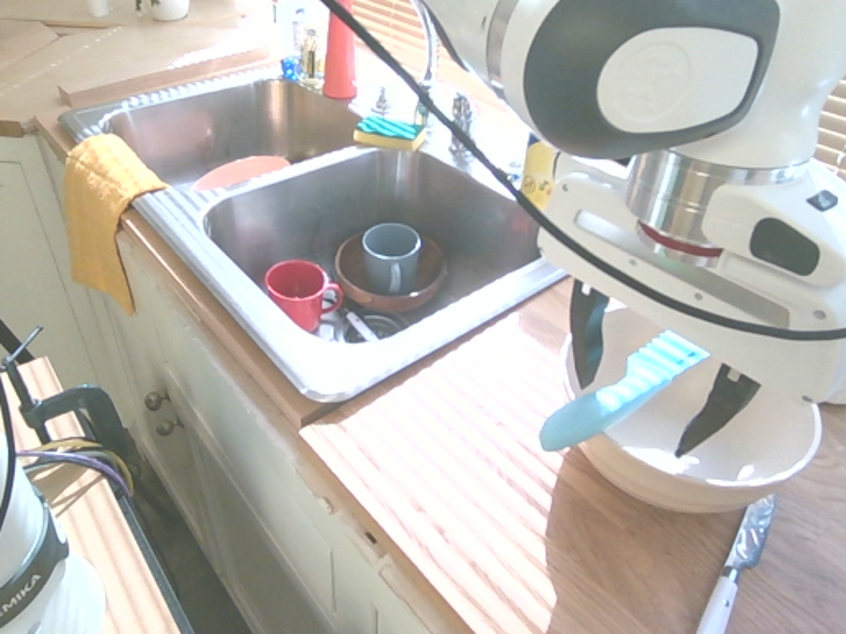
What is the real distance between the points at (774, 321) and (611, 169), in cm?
12.8
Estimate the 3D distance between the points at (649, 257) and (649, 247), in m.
0.006
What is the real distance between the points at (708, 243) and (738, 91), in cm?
10.7
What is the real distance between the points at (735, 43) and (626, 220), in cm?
15.6
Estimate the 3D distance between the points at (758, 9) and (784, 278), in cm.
13.9
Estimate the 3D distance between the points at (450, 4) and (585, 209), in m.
0.162
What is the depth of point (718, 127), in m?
0.287
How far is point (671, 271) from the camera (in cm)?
38.5
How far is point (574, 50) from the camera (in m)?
0.258
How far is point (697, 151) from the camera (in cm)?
32.3
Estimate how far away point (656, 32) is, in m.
0.252
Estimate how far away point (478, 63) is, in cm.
33.1
